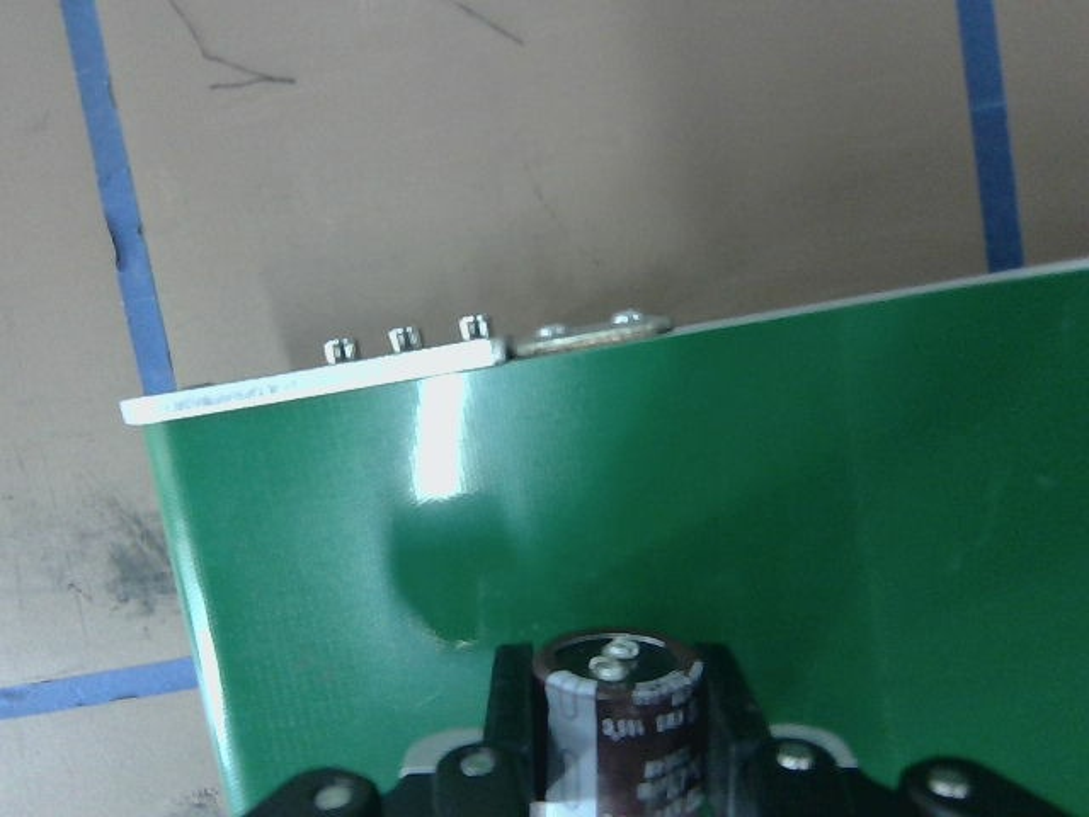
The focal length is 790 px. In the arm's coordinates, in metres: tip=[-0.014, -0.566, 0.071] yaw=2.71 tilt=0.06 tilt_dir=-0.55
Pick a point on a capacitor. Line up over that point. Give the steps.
Capacitor: pixel (616, 712)
Going straight down, the gripper lands at: (610, 694)
Offset right in the picture: about 0.001 m
Offset up in the picture: about 0.010 m (measured parallel to the ground, though from here the point appears below the landing spot)
Picture right, in the arm's axes = (cos(yaw), sin(yaw)) = (cos(2.71), sin(2.71)) = (-0.908, 0.418)
Picture up, in the arm's axes = (-sin(yaw), cos(yaw)) = (-0.418, -0.908)
Move = offset right * picture right + offset up * picture up = 0.001 * (-0.908, 0.418) + 0.010 * (-0.418, -0.908) = (-0.005, -0.009) m
New position = tip + move = (-0.014, -0.566) + (-0.005, -0.009) = (-0.019, -0.575) m
Distance to move = sqrt((-0.005)^2 + (-0.009)^2) = 0.010 m
Lined up already (within 0.02 m)? 0.010 < 0.02, so yes
